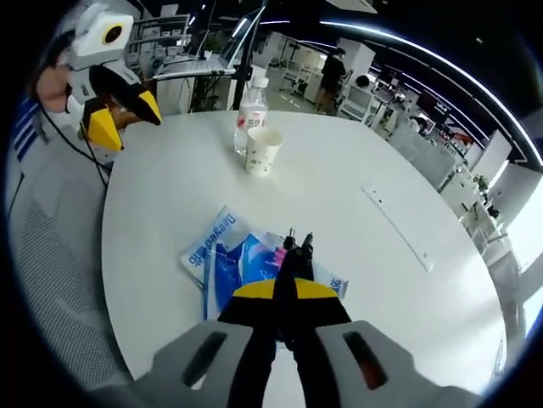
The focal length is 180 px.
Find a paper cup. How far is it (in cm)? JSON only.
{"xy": [266, 150], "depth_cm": 31.0}
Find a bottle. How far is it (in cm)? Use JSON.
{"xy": [253, 106], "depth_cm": 31.9}
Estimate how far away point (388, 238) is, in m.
0.339
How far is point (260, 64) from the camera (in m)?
2.138
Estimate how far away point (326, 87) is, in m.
3.240
